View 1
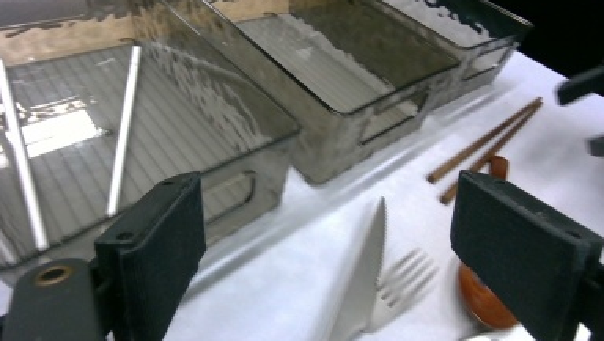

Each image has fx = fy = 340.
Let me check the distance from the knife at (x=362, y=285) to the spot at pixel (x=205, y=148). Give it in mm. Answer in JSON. {"value_mm": 158}
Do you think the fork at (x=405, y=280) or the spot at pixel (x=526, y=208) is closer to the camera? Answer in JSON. {"value": "spot at pixel (x=526, y=208)"}
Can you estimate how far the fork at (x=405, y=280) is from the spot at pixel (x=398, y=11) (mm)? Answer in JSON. {"value_mm": 251}
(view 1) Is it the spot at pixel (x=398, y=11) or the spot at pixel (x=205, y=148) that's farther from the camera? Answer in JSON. {"value": "spot at pixel (x=398, y=11)"}
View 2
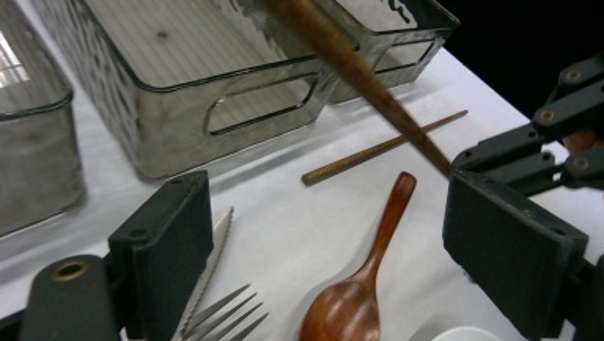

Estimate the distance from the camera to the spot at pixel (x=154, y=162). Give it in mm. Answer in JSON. {"value_mm": 190}
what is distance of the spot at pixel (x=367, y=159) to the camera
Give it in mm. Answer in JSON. {"value_mm": 285}
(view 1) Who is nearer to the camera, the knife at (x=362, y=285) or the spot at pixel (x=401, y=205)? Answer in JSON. {"value": "knife at (x=362, y=285)"}
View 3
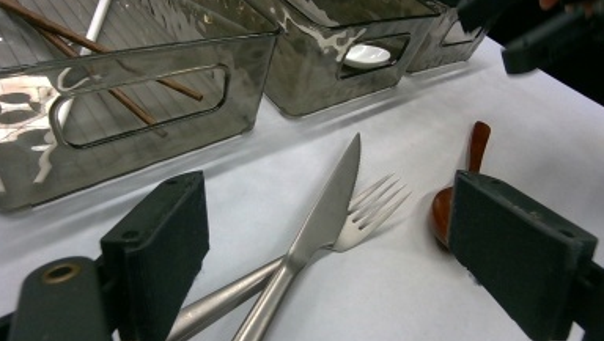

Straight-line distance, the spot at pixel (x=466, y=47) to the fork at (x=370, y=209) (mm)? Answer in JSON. {"value_mm": 300}
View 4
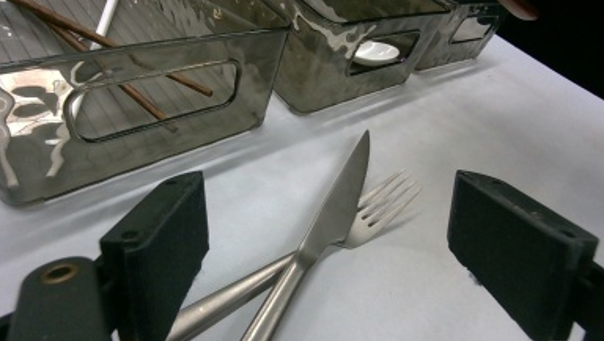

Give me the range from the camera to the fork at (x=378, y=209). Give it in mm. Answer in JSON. {"value_mm": 221}
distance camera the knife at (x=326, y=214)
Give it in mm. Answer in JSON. {"value_mm": 193}
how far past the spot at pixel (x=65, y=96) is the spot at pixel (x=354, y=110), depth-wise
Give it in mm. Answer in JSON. {"value_mm": 155}
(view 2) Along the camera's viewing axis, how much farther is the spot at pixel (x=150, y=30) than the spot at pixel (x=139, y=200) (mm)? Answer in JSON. {"value_mm": 87}
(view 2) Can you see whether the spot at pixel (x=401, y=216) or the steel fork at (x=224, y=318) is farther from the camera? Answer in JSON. {"value": "spot at pixel (x=401, y=216)"}
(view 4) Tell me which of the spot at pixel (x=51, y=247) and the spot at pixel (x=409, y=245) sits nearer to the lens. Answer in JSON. {"value": "spot at pixel (x=51, y=247)"}
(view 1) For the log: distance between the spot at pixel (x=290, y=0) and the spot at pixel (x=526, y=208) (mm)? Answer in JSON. {"value_mm": 425}
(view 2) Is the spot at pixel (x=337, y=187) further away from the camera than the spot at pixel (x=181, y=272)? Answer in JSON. {"value": true}
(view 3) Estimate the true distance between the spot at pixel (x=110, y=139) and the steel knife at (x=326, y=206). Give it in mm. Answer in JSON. {"value_mm": 119}
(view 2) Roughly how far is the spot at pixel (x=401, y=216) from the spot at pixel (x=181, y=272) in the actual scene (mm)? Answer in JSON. {"value_mm": 199}
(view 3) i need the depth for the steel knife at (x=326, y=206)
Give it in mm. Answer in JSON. {"value_mm": 201}
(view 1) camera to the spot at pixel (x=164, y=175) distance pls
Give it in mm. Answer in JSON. {"value_mm": 250}
